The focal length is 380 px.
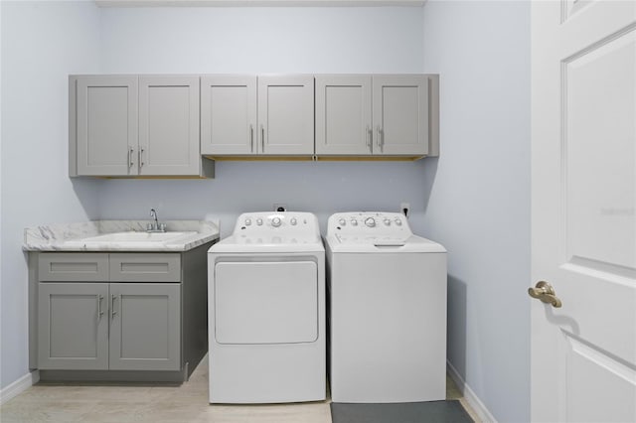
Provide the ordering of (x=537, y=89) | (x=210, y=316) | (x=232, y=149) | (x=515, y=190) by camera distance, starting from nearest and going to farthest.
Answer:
(x=537, y=89) < (x=515, y=190) < (x=210, y=316) < (x=232, y=149)

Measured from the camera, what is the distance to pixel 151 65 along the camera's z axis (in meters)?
2.94

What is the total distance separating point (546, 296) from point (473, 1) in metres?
1.70

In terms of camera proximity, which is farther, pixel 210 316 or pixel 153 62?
pixel 153 62

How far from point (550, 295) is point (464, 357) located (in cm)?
140

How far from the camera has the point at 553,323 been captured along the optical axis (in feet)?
3.30

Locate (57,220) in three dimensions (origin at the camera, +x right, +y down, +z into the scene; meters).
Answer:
(-1.73, 0.06, 2.49)

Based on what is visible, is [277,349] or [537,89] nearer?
[537,89]

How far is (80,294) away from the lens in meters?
2.27

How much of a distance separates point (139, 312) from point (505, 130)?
223 centimetres

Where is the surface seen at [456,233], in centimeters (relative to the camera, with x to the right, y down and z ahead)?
(85, 14, 231)

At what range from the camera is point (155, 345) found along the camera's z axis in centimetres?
226

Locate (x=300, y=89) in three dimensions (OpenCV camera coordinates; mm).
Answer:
(-119, -833, 2566)

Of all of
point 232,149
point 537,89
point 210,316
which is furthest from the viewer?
point 232,149

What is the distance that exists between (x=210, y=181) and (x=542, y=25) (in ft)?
7.98

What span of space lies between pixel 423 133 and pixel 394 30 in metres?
0.96

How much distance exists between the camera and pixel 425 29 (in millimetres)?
2900

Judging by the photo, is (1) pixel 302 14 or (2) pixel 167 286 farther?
(1) pixel 302 14

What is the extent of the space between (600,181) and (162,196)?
111 inches

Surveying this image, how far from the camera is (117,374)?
231 centimetres

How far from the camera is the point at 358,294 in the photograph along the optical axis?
2.04 metres

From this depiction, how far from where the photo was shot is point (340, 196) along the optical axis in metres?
2.97

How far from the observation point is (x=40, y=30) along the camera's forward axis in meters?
2.32
